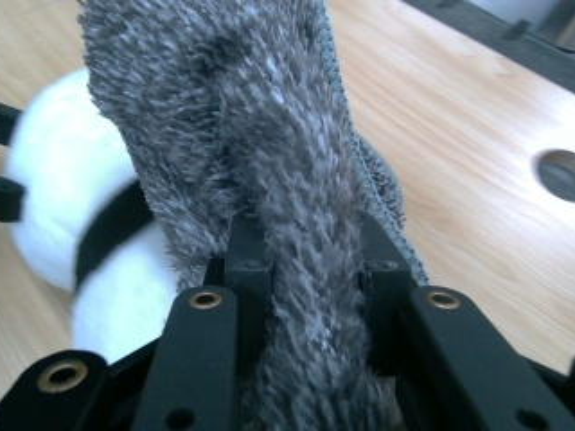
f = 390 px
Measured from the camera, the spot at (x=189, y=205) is 9.6 cm away.
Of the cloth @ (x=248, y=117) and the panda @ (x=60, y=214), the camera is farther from the panda.
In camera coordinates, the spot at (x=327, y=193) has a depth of 8.0 cm.
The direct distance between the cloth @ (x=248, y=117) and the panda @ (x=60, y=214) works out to 13.5 cm.
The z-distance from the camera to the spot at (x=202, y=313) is 6.6 cm.
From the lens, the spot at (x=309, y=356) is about 7.2 cm away.
